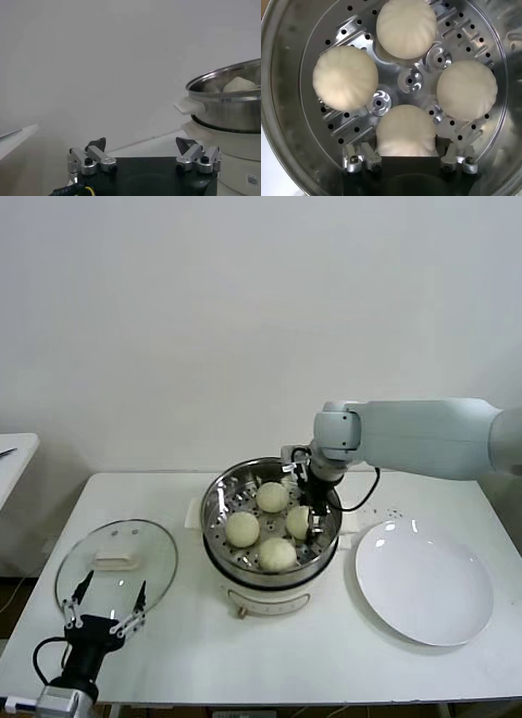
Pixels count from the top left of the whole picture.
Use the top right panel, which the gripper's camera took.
[request] what depth is the steamer at [284, 64] at
[reply] Roughly 18.2 centimeters.
[request] In this image, is the others at [345, 78] narrower than 3 centimeters?
[reply] no
[request] Could you tell me how far apart the steamer at [284, 64] and the others at [345, 78] really are?
[reply] It's about 6.3 centimeters.
[request] Looking at this photo, what's the depth of the others at [345, 78]?
[reply] It's 19.7 centimeters away.
